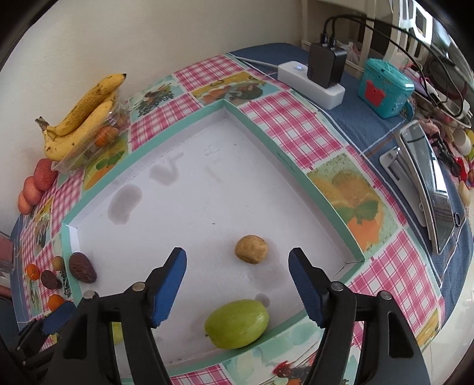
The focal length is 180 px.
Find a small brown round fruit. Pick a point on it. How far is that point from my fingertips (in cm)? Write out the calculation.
Where the fingertips would meet: at (237, 253), depth ≈ 12.9 cm
Small brown round fruit: at (252, 249), depth ≈ 13.8 cm
Ahead = object depth - fingertip depth = 13.8 - 12.9 = 0.9 cm
Right of the fingertips ≈ 1.1 cm
Down from the fingertips ≈ -0.1 cm
Distance = sqrt(ahead^2 + right^2 + down^2) = sqrt(0.9^2 + 1.1^2 + (-0.1)^2) = 1.4 cm
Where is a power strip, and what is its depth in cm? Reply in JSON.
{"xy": [307, 88], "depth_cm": 22.1}
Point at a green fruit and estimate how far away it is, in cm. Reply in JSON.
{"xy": [237, 323], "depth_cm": 10.8}
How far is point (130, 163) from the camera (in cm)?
19.3
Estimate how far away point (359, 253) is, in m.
0.12
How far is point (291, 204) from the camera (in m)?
0.17
